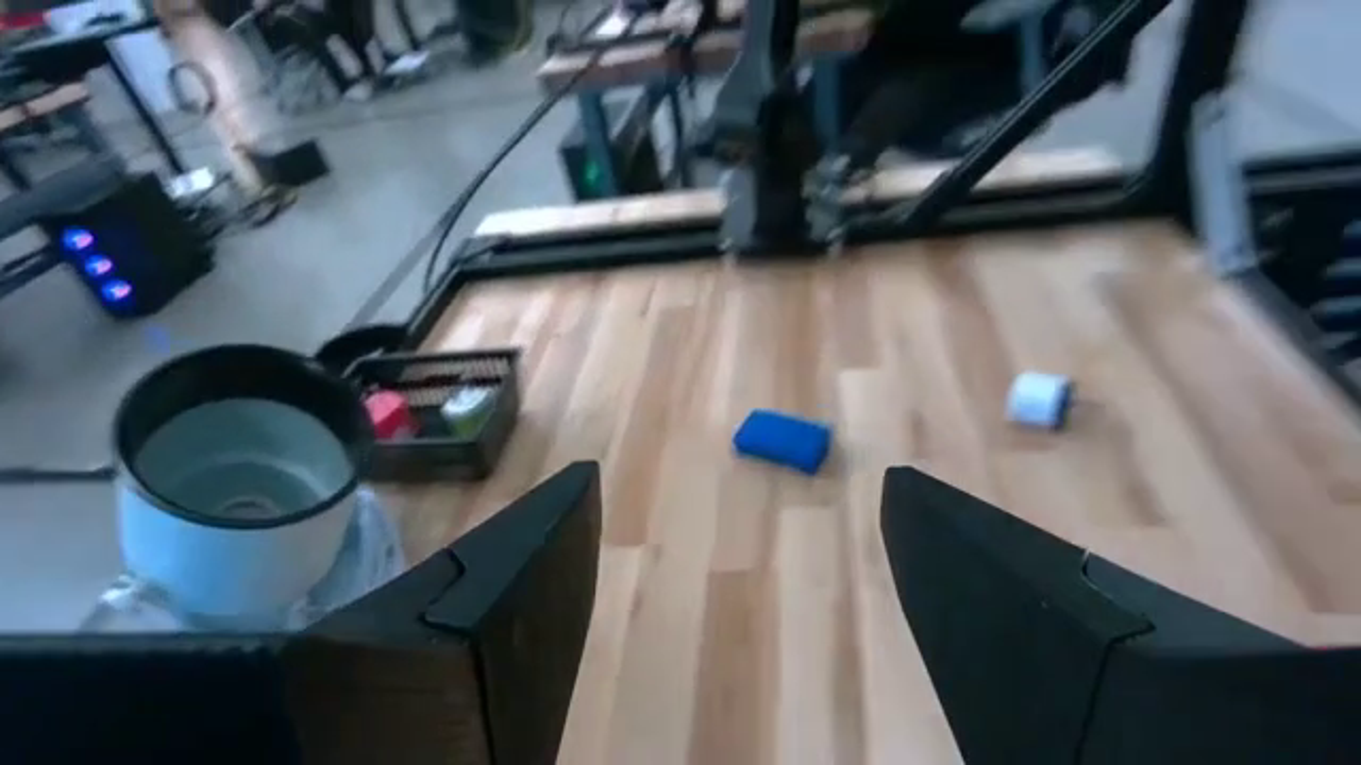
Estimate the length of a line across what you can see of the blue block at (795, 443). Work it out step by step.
Actual size ≈ 6.2 cm
Endpoints: (742, 427), (825, 452)
Size in the image = √((825 - 742)² + (452 - 427)²) = 87 px
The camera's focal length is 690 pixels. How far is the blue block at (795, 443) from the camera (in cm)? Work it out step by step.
Depth = focal length · actual size / size in the image = 690 · 6.2 / 87 = 49.2 cm
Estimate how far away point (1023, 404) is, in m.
0.462
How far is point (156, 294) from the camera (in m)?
2.913
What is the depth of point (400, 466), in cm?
50.9
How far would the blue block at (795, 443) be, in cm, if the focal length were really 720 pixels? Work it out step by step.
Depth = focal length · actual size / size in the image = 720 · 6.2 / 87 = 51.3 cm
